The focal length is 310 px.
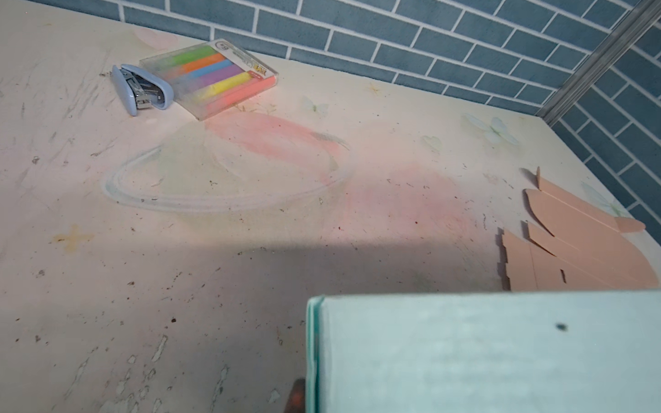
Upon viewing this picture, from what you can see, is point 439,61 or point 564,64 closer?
point 439,61

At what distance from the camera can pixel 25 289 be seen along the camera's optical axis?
194 mm

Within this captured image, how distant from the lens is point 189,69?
0.37m

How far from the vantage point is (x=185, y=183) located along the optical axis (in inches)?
11.39

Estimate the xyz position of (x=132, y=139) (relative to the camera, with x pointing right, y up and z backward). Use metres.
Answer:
(-0.199, 0.062, -0.300)

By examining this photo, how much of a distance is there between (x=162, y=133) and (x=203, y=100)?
0.208 feet

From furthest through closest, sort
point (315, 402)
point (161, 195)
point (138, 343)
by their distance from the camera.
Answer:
1. point (161, 195)
2. point (138, 343)
3. point (315, 402)

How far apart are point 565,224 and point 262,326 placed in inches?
18.95

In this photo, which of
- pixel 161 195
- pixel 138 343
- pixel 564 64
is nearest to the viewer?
pixel 138 343

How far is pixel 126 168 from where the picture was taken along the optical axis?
27.7 centimetres

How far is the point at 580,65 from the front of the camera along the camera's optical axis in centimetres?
71.4

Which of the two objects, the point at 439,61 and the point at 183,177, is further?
the point at 439,61

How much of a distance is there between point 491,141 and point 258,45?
0.45m

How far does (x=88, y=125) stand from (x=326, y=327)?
0.34 m

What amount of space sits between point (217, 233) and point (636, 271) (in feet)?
1.94

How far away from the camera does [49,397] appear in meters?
0.17

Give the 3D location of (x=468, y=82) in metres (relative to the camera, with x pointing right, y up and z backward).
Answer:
(0.294, 0.246, -0.679)

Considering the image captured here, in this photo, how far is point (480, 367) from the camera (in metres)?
0.07

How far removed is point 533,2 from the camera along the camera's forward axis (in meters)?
0.58

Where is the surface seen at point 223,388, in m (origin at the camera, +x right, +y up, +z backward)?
(-0.072, -0.114, -0.200)

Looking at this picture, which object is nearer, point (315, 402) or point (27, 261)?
point (315, 402)

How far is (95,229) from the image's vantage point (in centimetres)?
23.4

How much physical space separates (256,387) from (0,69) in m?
0.39
